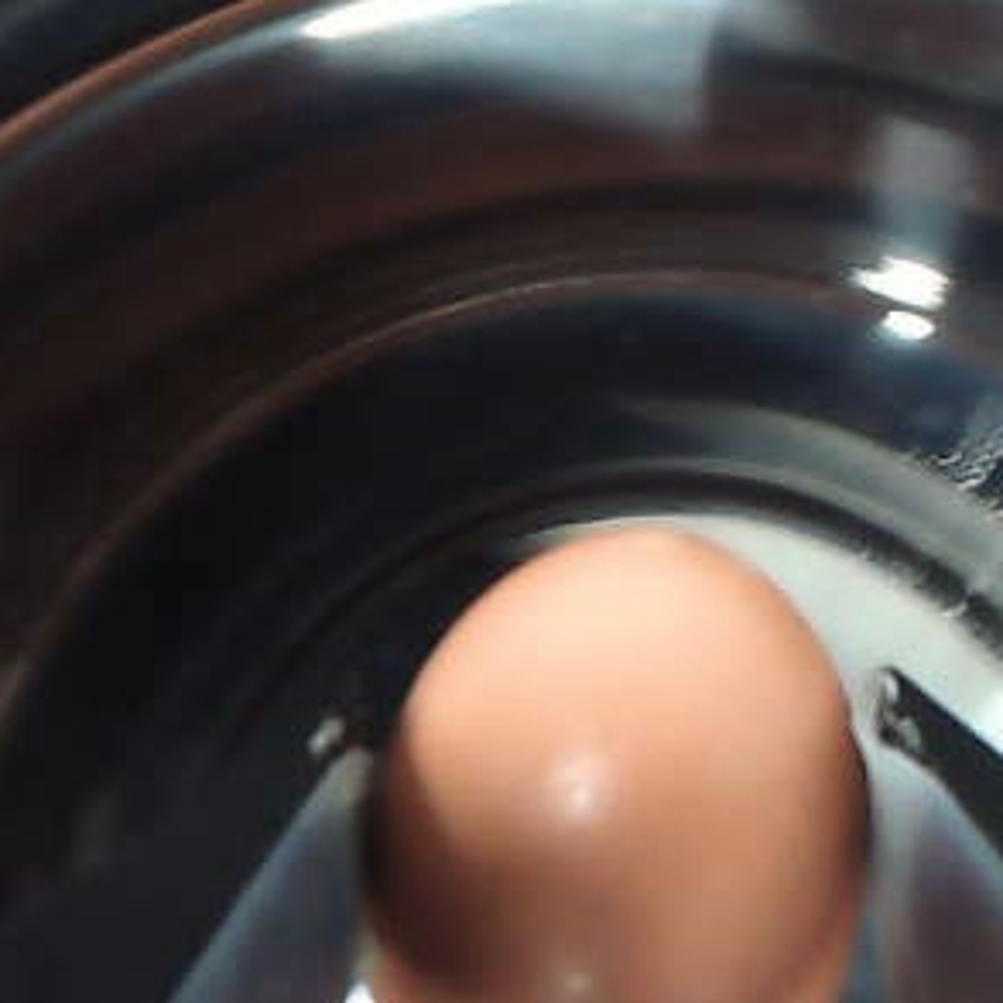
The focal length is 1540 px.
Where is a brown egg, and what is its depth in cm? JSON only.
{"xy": [617, 802], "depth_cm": 10.8}
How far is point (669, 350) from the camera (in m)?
0.216
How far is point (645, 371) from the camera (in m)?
0.219
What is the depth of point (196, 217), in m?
0.176
